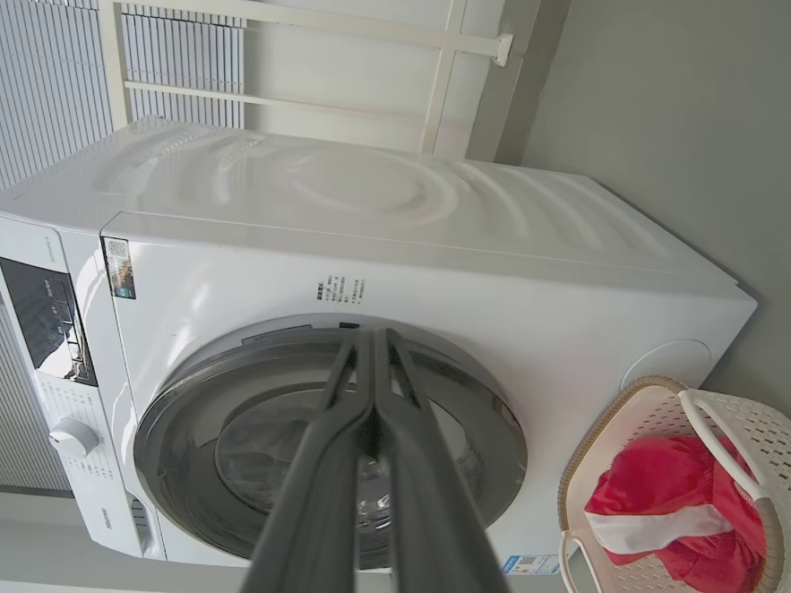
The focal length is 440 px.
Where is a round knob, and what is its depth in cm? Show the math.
Position in the image: (71, 434)
Endpoints: (58, 423), (88, 453)
Apparent span = √((88 - 58)² + (453 - 423)²) = 42 px
Physical span ≈ 5.1 cm
Distance = focal length × physical span / apparent span = 440 × 5.1 / 42 = 53.4 cm
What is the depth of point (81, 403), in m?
0.504
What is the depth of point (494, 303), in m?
0.448
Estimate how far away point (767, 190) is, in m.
0.500
